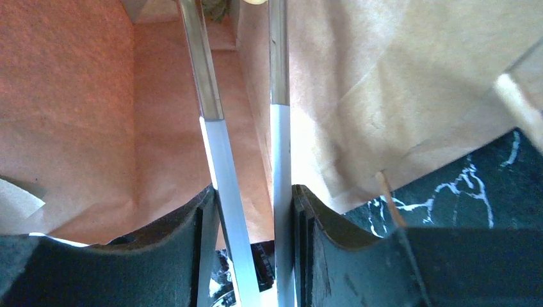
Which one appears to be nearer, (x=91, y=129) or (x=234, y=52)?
(x=91, y=129)

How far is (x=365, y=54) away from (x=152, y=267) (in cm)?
12.6

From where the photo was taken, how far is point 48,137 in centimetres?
16.5

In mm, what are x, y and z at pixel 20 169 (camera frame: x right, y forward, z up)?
(-135, 147, -7)

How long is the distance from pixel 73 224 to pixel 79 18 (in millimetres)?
151

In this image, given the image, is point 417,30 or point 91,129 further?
point 91,129

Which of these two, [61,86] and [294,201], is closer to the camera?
[294,201]

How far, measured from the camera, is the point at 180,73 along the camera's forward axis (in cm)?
28.3

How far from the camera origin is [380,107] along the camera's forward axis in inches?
5.36

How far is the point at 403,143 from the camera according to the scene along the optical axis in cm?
13.1

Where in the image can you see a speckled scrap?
[218,6]

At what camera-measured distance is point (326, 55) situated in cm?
16.5

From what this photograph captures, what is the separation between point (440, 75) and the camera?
0.099 m

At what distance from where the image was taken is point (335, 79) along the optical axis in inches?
6.51

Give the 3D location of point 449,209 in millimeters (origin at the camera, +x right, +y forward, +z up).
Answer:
(77, 119, -23)

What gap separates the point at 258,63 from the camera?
266 mm

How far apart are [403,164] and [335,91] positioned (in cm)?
6.1

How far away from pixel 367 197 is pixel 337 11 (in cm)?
11.3
